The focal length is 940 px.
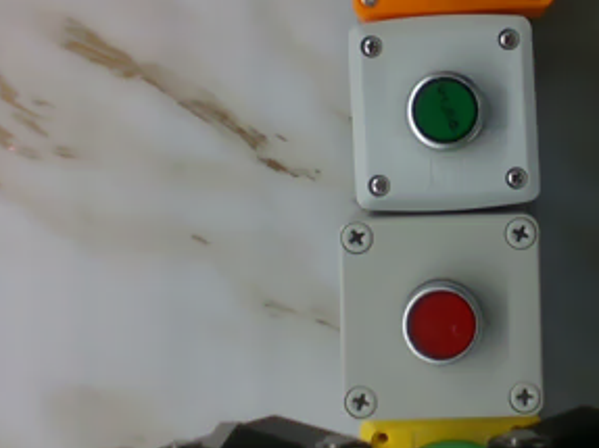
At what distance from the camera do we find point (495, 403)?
0.34 metres

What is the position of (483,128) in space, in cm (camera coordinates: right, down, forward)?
(6.8, -3.6, 34.4)

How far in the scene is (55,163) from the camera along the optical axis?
44.3cm

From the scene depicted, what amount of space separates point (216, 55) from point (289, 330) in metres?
0.13

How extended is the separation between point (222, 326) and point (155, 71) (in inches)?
4.64

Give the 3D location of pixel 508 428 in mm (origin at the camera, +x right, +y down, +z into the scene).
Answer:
(77, 76, 349)

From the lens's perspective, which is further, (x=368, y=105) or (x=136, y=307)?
(x=136, y=307)

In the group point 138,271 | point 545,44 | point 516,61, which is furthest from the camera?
point 138,271

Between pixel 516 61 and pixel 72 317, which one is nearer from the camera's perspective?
pixel 516 61

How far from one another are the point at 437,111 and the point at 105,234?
0.582 ft

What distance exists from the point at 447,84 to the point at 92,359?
0.21 meters

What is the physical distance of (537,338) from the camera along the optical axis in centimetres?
33.7

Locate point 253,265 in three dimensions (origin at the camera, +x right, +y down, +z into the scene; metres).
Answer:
(-0.020, 0.019, 0.434)

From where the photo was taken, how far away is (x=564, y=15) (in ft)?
1.34

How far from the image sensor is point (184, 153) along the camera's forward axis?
1.426 ft

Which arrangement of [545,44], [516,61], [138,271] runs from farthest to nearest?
1. [138,271]
2. [545,44]
3. [516,61]

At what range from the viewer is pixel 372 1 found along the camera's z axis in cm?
35.7

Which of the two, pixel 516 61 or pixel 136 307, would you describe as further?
pixel 136 307

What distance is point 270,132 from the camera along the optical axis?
0.43 m

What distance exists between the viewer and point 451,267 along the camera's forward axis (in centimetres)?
34.1

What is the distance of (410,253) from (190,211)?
0.13m

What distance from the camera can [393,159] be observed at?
13.78 inches

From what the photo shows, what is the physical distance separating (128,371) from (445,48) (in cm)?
20.9
